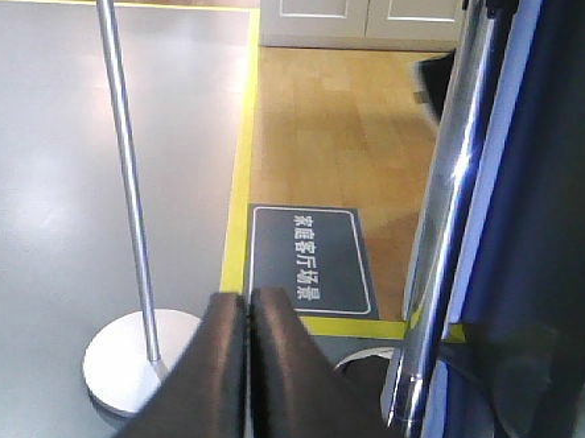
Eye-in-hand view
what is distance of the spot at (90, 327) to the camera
I'd say 139.7 cm.

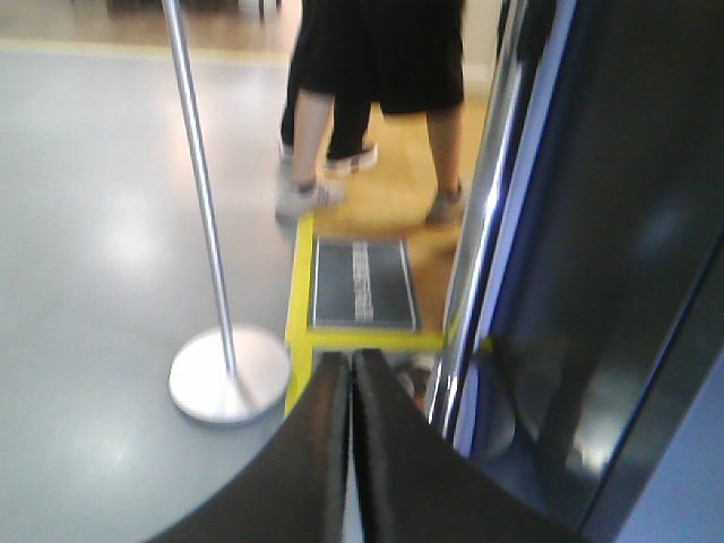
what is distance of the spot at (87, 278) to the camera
I'd say 159.2 cm.

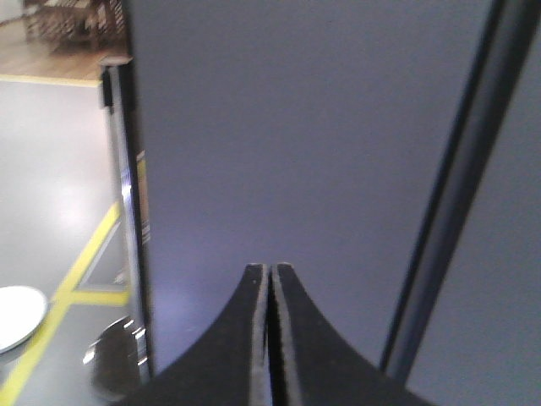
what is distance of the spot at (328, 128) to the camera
I'd say 49.6 cm.

